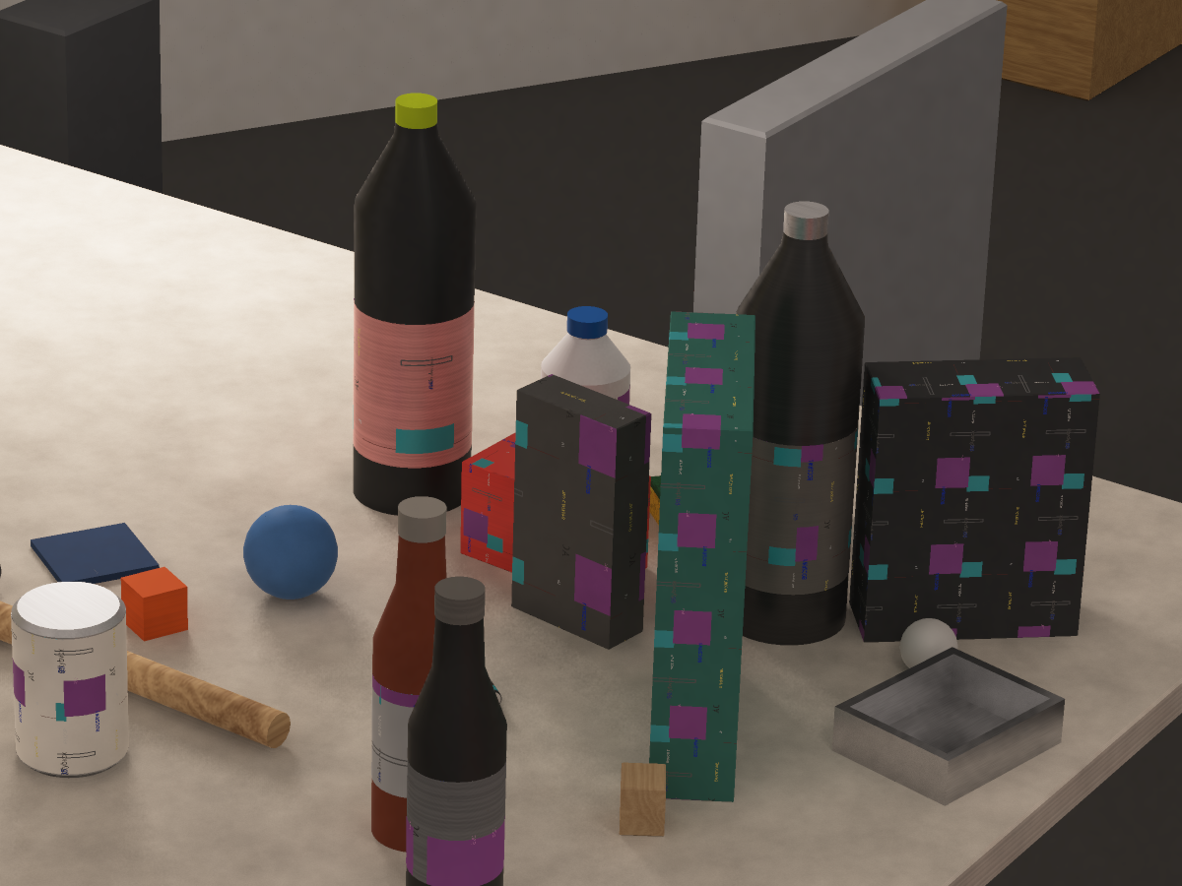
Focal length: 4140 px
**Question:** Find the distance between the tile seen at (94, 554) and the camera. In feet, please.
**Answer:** The tile seen at (94, 554) lies at roughly 9.7 ft from the camera.

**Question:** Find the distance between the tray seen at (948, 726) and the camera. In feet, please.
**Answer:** The tray seen at (948, 726) lies at roughly 9.2 ft from the camera.

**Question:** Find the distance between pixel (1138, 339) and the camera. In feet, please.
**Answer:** Pixel (1138, 339) lies at roughly 16.9 ft from the camera.

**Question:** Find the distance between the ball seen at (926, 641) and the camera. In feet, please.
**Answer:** The ball seen at (926, 641) lies at roughly 9.3 ft from the camera.

